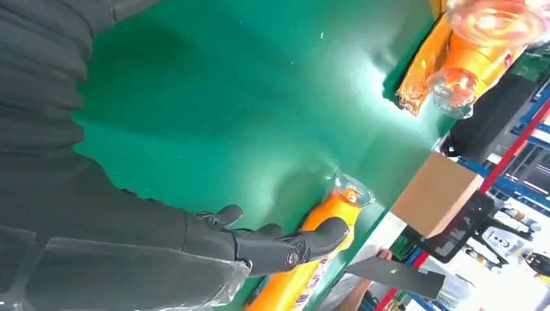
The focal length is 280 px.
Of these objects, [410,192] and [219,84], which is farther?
[410,192]

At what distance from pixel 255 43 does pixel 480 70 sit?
1.074 feet

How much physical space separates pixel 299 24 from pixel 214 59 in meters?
0.077

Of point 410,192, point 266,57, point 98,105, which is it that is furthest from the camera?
point 410,192

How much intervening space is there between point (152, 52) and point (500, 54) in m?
0.419

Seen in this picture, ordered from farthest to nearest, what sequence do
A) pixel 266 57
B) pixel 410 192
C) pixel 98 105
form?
pixel 410 192 → pixel 266 57 → pixel 98 105

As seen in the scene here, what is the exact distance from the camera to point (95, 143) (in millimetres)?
159

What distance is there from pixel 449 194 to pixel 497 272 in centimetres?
289.5

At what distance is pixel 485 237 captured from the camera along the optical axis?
9.102ft

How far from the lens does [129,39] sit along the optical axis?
0.471 ft

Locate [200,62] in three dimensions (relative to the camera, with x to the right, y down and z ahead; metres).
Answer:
(-0.047, -0.060, 0.176)

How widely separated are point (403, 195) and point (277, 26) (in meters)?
0.706

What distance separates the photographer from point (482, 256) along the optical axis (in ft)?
9.314

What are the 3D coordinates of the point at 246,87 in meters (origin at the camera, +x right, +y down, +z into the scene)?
(-0.021, -0.053, 0.212)

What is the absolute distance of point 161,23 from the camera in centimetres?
14.9

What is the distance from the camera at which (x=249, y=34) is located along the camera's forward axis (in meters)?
0.188

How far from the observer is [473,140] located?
0.740 meters

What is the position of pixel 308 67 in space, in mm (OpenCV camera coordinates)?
(29, -80, 247)

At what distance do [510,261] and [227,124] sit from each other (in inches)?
138.73

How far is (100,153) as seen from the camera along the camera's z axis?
16.4 centimetres

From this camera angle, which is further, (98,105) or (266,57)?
(266,57)

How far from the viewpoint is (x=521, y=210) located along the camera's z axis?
2.670 metres
